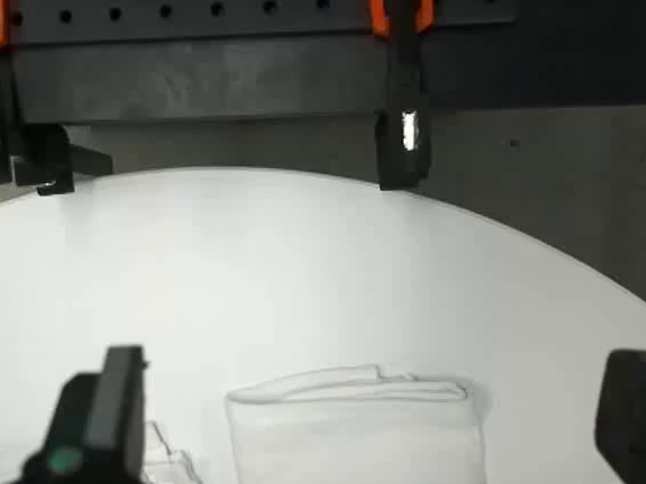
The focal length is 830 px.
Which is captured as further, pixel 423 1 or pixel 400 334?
pixel 400 334

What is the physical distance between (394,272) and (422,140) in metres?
0.173

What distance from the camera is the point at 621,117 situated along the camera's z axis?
1.262 metres

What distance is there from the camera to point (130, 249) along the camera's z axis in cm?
53.4

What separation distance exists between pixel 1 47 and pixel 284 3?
143 mm

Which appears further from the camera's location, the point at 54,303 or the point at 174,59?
the point at 54,303

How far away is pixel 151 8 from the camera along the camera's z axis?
408 mm

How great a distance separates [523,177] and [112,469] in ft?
3.960

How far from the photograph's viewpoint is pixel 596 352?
0.537 metres

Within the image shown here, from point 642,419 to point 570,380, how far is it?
0.401m

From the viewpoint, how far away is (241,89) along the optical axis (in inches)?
16.50

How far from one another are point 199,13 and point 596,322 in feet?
1.004

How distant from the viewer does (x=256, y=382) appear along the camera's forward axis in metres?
0.541

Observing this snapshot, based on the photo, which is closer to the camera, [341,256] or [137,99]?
[137,99]

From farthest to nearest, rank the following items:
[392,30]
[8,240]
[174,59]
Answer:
[8,240], [174,59], [392,30]

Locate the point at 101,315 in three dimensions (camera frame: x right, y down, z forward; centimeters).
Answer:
(-14.6, 4.8, 53.7)

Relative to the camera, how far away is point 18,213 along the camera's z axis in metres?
0.531

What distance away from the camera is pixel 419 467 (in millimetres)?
537

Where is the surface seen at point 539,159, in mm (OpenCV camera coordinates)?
(308, -118, 1266)

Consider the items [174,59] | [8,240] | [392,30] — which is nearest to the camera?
[392,30]

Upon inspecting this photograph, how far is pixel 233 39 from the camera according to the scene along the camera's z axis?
41.5 centimetres

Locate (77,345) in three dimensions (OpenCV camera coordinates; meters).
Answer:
(-0.163, 0.069, 0.538)

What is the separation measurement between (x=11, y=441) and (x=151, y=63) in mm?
288
